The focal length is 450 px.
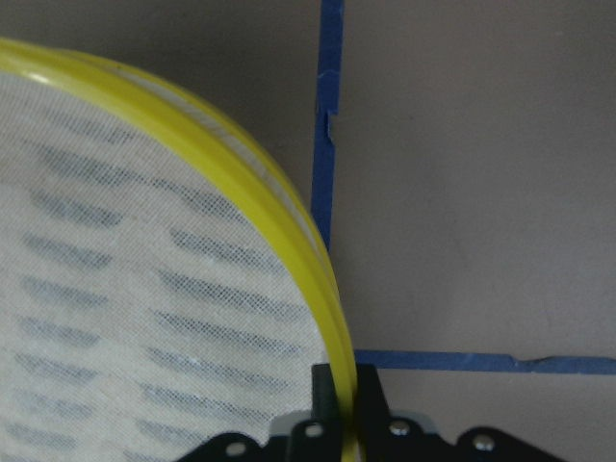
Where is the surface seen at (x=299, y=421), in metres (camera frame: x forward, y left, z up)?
(0.120, 0.003, -0.051)

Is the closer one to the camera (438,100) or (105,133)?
(105,133)

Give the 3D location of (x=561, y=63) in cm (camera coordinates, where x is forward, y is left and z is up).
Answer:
(19.9, -11.2, 7.5)

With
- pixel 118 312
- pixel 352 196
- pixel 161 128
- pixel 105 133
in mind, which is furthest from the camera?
pixel 352 196

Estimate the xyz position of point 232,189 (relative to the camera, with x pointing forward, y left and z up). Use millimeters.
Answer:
(121, 21, 11)

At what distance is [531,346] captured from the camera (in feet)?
0.749

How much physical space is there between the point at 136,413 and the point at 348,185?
0.455 feet

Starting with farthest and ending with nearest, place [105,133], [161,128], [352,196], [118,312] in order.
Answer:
[352,196]
[118,312]
[105,133]
[161,128]

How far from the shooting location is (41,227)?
176 mm

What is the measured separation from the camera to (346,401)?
0.140m

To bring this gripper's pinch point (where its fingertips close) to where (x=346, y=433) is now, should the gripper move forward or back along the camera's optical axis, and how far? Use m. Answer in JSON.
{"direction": "back", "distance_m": 0.022}

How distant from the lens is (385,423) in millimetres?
117

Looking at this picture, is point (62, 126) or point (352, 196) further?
point (352, 196)

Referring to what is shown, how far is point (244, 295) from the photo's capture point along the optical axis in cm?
17.7

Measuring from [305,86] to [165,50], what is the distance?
2.46 inches

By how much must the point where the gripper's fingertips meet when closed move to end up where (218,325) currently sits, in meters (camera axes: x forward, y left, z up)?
(0.023, 0.049, 0.019)

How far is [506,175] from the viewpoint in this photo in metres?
0.209

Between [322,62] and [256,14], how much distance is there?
34mm

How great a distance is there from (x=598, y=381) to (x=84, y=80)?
26.9 cm

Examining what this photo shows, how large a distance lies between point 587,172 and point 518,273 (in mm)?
57

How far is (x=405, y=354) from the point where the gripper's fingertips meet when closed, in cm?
7.7

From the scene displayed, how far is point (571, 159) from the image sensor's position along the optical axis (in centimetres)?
20.9

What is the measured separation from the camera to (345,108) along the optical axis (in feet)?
0.659

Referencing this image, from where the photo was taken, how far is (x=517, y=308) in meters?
0.224

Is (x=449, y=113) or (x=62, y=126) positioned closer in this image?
(x=62, y=126)

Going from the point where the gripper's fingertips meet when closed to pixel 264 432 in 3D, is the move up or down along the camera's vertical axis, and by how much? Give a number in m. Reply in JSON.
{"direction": "down", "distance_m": 0.028}

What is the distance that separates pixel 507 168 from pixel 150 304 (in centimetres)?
17.0
